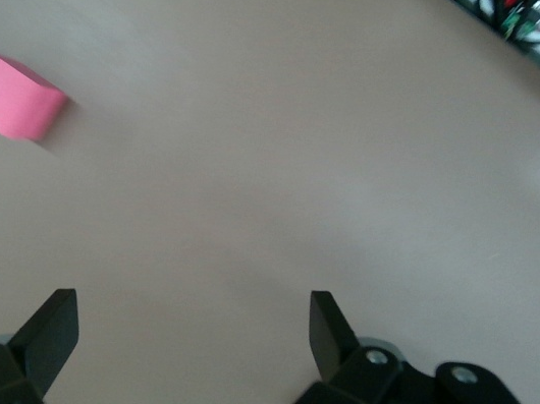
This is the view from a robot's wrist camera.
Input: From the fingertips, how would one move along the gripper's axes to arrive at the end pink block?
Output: You'd move 18.6 centimeters to the left, 10.5 centimeters up and 22.0 centimeters forward.
